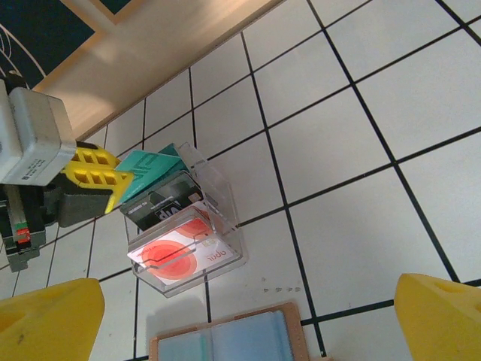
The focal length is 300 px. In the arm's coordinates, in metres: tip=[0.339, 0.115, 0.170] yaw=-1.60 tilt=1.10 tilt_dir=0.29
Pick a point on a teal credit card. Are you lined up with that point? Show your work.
Teal credit card: at (151, 168)
Going straight down, the gripper lands at: (365, 329)
Gap right in the picture: about -0.163 m
Gap up in the picture: about 0.152 m
Picture right, in the arm's axes = (cos(yaw), sin(yaw)) = (cos(-1.60), sin(-1.60)) = (-0.029, -1.000)
Picture up, in the arm's axes = (-sin(yaw), cos(yaw)) = (1.000, -0.029)
Move = gap right * picture right + gap up * picture up = -0.163 * (-0.029, -1.000) + 0.152 * (1.000, -0.029) = (0.157, 0.159) m
Target = tip + move = (0.339, 0.115) + (0.157, 0.159) = (0.496, 0.274) m
Length of the move = sqrt(0.157^2 + 0.159^2) = 0.223 m
Lined up (within 0.02 m)? 0.223 >= 0.02, so no
